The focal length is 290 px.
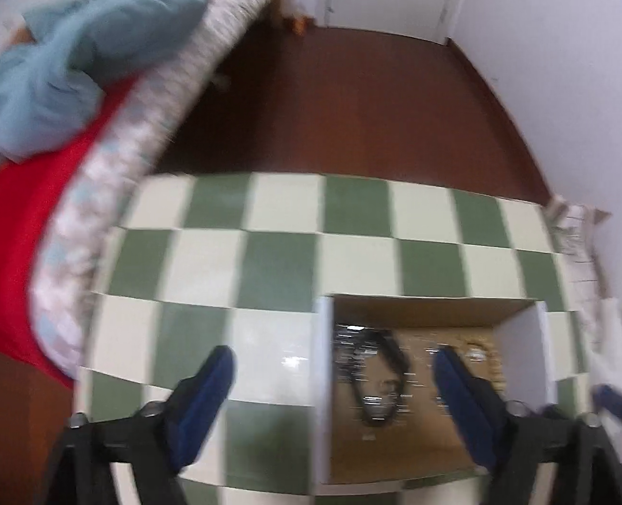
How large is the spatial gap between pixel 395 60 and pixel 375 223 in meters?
1.599

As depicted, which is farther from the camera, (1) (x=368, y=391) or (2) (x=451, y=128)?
(2) (x=451, y=128)

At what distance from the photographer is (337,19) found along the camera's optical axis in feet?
5.134

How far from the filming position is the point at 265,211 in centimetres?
30.3

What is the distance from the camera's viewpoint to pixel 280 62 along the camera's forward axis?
1307 millimetres

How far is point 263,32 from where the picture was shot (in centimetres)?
156.1

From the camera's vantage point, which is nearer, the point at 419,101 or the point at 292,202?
the point at 292,202

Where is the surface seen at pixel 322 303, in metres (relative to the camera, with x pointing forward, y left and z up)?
(0.184, -0.007, -0.033)

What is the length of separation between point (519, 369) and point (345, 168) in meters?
0.840

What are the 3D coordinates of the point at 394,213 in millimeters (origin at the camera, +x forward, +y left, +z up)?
(305, -90, 43)

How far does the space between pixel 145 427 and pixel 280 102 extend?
125.9cm

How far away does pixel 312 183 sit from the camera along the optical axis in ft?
1.055

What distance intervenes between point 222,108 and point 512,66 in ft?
4.544

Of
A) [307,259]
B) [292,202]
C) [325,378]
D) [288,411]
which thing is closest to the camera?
[325,378]

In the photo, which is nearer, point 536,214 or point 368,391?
point 368,391

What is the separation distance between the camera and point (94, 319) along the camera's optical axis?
242mm

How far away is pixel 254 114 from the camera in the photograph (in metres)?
1.075

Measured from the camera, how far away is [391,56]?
4.624 ft

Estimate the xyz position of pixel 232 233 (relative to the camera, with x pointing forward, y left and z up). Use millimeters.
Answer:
(291, 80, 20)

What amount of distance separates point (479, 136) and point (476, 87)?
0.550 m

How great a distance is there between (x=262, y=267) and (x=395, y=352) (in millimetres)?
143

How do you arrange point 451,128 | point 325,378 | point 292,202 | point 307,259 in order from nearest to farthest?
point 325,378, point 307,259, point 292,202, point 451,128

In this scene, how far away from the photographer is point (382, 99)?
3.795ft
